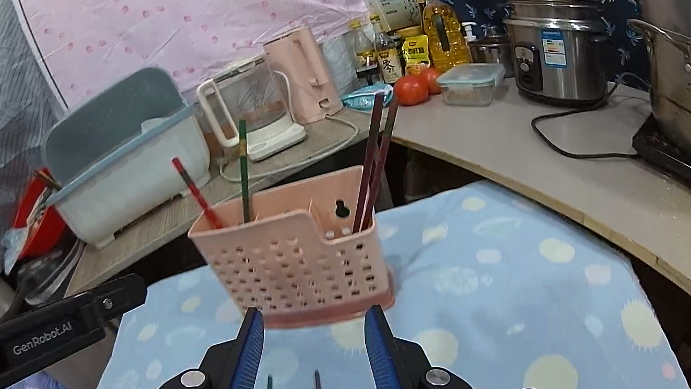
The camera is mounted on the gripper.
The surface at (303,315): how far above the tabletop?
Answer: 16 mm
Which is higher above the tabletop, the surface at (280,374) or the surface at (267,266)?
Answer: the surface at (267,266)
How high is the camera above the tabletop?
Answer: 272 mm
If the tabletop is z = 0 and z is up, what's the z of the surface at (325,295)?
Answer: 39 mm
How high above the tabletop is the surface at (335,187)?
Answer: 127 mm
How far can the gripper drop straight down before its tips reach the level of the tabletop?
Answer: 174 mm
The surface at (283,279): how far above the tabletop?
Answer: 72 mm
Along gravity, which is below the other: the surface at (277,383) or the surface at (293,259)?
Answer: the surface at (277,383)
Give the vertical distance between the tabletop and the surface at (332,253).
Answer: 91 mm
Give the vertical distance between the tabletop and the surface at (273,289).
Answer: 61 mm
